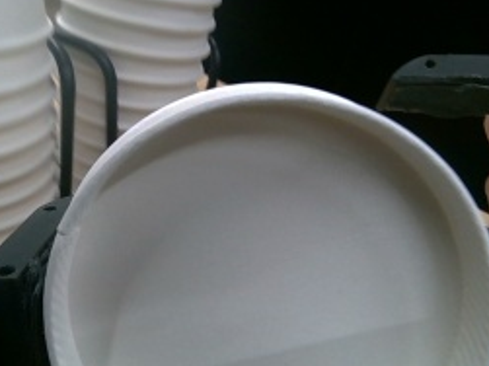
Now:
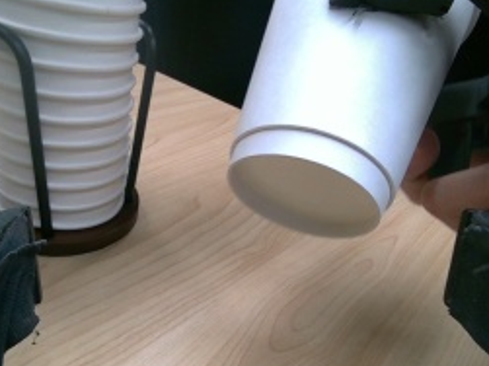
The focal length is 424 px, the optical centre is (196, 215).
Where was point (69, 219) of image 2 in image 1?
hidden
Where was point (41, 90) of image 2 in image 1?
[121, 102]
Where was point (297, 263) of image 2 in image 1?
hidden
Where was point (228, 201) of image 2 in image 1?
hidden
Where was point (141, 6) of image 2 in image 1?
[210, 25]
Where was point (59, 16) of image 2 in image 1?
[141, 36]
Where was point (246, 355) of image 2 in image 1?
hidden
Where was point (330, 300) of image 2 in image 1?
hidden
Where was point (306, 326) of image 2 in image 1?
hidden
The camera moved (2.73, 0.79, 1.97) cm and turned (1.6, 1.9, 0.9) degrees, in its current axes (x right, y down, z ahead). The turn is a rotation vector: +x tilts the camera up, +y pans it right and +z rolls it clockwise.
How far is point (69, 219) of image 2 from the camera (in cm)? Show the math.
In image 1: hidden, so can't triangulate
Estimated depth ≈ 25.9 cm
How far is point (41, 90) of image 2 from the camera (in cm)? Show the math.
In image 1: (121, 102)
Lens distortion: small
Corrected for the turn = (121, 102) rotated by (-1.6, -1.9, -0.9) degrees = (105, 115)
Parallax in x = 105 − 41 = 64 px
Pixels from centre = 105 − 196 = -91 px
Depth = (focal length × move right − pixels from centre × move ahead) ÷ parallax = (424 × 2.73 − (-91) × 1.97) ÷ 64 = (1157.52 − (-179.27)) ÷ 64 = 1336.79 ÷ 64 = 20.9 cm
